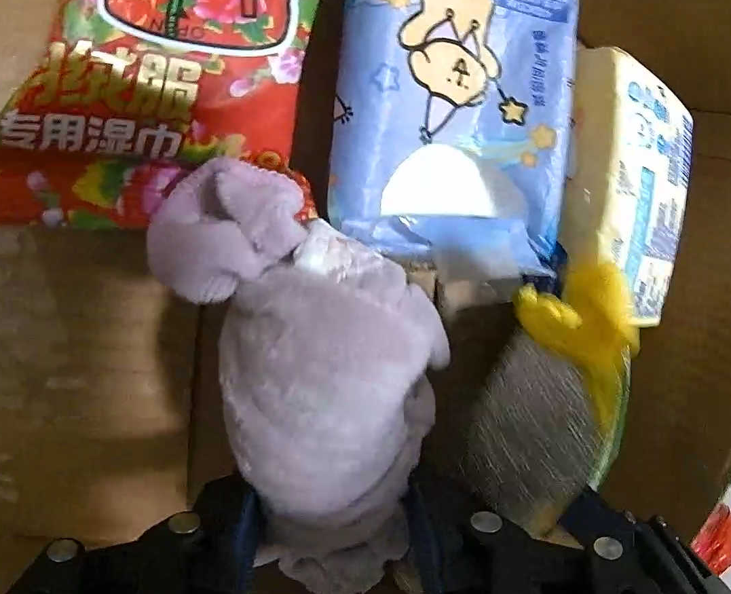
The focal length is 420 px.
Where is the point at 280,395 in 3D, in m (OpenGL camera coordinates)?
(-0.016, -0.018, -0.076)

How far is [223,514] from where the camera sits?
7.5 centimetres

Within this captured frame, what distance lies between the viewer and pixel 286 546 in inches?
3.16

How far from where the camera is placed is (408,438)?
0.088 metres

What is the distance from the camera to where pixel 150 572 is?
55 millimetres

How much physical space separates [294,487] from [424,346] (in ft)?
0.127

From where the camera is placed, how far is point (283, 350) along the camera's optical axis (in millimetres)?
77

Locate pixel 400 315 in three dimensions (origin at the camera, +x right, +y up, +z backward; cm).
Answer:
(0.7, -0.4, -8.3)

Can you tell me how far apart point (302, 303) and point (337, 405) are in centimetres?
2.0

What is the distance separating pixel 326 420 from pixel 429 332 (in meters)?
0.028

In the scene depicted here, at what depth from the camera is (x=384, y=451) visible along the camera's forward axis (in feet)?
0.265

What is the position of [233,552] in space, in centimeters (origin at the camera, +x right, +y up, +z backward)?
(-2.5, -4.8, -6.6)

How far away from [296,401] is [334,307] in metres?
0.019

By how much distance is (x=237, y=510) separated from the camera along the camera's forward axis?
0.251ft

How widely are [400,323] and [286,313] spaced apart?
0.072ft

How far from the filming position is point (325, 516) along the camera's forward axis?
0.253 feet

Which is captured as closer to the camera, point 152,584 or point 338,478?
point 152,584

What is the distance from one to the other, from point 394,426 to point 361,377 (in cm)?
1.4

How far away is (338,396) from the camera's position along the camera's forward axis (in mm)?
77
